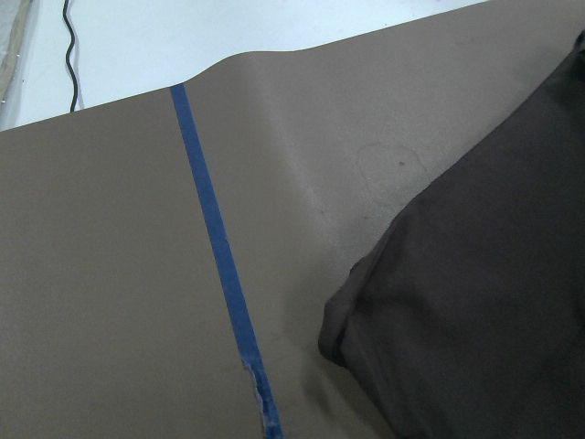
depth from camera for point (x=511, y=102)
About 0.284 meters
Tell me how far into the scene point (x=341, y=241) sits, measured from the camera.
About 0.244 meters
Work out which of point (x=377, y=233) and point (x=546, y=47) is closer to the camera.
Point (x=377, y=233)
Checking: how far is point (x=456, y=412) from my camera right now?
About 0.201 meters
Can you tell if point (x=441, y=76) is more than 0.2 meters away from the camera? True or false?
True
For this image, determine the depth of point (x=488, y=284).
About 0.228 meters
